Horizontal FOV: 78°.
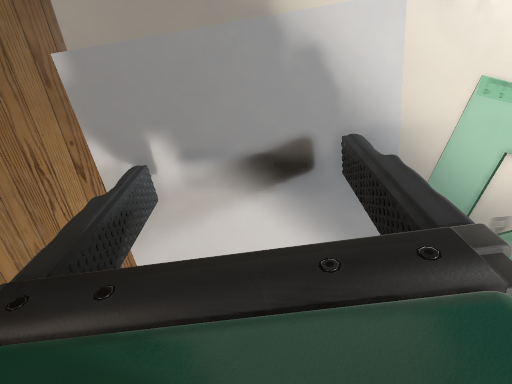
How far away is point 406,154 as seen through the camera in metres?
0.209

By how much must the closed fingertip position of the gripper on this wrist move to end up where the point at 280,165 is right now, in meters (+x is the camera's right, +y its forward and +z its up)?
(0.022, 0.026, 0.005)

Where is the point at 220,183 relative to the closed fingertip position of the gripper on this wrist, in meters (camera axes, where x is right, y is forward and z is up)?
(-0.018, 0.032, -0.007)

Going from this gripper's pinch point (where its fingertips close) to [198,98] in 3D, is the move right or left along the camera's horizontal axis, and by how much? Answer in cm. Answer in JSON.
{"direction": "left", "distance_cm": 2.9}

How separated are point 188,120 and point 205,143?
1.8 cm

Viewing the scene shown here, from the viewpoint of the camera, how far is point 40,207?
1.091 metres

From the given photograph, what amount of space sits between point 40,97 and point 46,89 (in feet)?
0.108

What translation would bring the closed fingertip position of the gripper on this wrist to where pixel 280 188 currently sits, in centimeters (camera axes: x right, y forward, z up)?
(2.3, 3.4, -1.1)

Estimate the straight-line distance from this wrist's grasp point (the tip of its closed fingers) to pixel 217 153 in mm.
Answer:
32

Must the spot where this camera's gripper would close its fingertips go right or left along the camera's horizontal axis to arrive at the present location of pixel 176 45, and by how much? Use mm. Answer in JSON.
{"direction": "left", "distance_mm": 39}

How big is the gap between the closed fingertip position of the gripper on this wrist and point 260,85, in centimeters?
5.1

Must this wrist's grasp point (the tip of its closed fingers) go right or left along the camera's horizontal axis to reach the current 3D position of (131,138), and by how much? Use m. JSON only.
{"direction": "left", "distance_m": 0.073}

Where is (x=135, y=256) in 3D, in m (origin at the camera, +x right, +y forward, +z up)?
(-0.092, 0.244, -0.049)

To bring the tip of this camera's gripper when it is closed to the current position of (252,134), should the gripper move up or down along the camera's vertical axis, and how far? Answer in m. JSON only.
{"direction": "up", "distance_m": 0.023}

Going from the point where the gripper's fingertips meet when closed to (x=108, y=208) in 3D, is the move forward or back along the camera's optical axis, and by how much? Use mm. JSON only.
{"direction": "back", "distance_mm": 47}

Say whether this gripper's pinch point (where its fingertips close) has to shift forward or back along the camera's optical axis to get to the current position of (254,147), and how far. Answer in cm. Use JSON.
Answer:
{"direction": "forward", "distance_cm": 2.0}

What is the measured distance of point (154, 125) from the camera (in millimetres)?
199

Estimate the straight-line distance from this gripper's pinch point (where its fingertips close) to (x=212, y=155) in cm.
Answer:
3.4

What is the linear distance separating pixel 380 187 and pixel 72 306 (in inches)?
4.17

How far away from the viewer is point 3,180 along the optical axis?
3.426 ft
